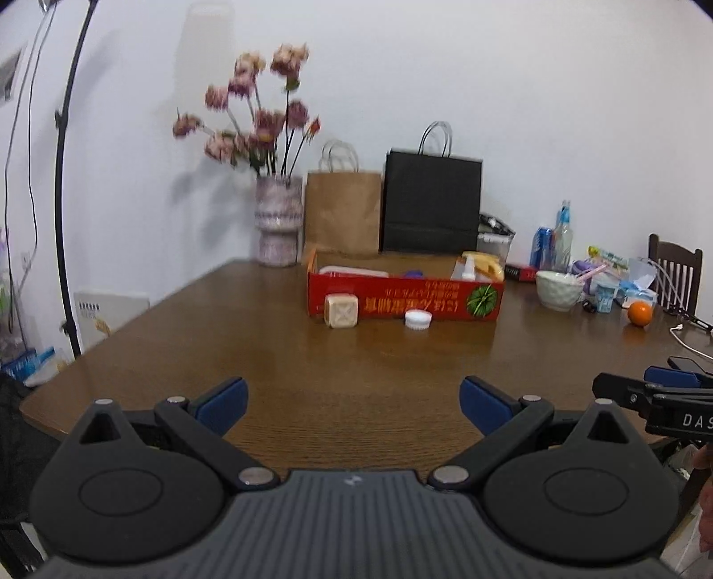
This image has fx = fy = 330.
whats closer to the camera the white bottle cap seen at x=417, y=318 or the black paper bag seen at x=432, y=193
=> the white bottle cap
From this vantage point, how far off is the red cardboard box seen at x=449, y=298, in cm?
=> roughly 52.2 cm
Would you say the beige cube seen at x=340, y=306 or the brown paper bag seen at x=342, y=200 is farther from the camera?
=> the brown paper bag
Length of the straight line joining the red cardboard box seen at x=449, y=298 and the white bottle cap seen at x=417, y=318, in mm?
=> roughly 73 mm
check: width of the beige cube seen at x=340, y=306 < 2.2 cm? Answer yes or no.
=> no
